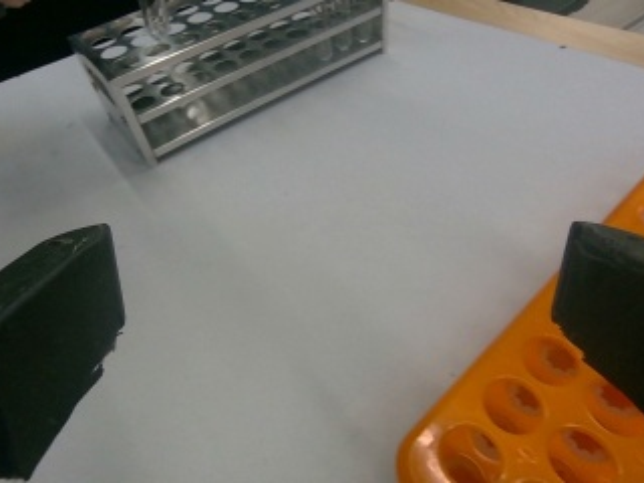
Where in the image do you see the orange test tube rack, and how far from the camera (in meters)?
(522, 401), 0.146 meters

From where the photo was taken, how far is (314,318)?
0.751 ft

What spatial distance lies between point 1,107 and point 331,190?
36.4cm

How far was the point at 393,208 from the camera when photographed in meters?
0.28

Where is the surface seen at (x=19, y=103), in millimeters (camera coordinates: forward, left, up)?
(423, 303, 138)

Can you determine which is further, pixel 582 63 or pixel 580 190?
pixel 582 63

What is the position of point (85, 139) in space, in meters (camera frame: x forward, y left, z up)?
(0.366, 0.203, 0.087)

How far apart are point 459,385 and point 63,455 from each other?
17.7cm

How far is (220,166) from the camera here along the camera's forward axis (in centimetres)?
32.3

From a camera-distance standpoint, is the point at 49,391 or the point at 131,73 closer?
the point at 49,391

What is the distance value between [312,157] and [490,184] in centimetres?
12.1

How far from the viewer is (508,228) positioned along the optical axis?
0.842ft

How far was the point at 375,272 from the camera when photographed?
245 mm

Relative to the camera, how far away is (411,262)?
9.71 inches

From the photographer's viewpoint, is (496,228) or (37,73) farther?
(37,73)

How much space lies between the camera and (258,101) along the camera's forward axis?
0.35 meters

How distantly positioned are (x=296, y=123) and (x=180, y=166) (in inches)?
3.82

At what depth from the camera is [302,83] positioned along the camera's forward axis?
14.67 inches
